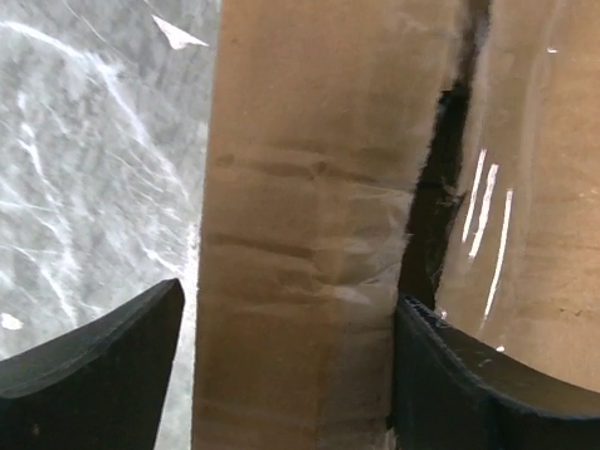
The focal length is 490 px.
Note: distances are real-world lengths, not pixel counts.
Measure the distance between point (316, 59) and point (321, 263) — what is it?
0.048 m

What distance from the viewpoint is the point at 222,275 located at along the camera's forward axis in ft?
0.404

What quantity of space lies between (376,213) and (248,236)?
0.032 metres

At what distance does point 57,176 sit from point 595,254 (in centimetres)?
24.2

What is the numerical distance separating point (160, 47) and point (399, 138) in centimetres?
17.2

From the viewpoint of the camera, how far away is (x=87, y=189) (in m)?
0.256

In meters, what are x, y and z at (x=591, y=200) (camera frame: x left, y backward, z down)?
(-0.081, -0.137, -0.007)

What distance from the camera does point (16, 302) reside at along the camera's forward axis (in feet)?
0.866

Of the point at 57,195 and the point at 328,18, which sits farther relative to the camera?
the point at 57,195

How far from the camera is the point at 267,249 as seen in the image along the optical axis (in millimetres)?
121

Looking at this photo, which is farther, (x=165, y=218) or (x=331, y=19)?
(x=165, y=218)

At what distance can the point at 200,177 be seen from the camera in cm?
25.6

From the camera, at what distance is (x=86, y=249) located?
0.260 metres

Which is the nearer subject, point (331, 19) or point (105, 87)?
point (331, 19)

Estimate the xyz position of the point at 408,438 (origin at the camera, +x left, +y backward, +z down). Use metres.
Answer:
(-0.025, -0.113, 0.050)

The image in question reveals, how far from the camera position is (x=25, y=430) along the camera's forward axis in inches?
2.62

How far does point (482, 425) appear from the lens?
0.067 metres

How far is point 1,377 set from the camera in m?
0.076

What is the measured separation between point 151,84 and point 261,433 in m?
0.186

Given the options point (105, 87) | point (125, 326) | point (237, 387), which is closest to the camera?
point (125, 326)

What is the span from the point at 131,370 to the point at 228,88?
68 mm

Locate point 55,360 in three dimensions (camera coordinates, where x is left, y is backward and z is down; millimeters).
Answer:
(43, -85, 24)

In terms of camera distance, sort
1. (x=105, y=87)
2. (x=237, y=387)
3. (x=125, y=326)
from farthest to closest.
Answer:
(x=105, y=87), (x=237, y=387), (x=125, y=326)
